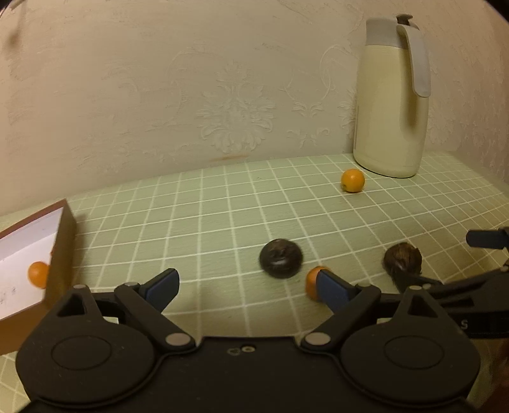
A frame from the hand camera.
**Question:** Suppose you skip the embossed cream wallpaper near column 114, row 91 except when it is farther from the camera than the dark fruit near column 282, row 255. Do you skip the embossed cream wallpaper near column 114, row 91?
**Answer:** No.

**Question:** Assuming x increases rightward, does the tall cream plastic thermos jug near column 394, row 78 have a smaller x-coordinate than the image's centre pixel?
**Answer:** No.

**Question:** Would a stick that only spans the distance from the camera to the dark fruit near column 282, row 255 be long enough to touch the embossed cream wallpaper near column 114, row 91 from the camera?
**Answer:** No.

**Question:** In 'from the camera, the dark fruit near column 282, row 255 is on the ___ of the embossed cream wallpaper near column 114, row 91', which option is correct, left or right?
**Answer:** Right.

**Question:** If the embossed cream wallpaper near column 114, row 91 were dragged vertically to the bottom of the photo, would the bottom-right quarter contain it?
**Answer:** No.

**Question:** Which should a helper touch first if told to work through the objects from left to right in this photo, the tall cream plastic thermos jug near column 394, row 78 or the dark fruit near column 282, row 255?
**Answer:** The dark fruit.

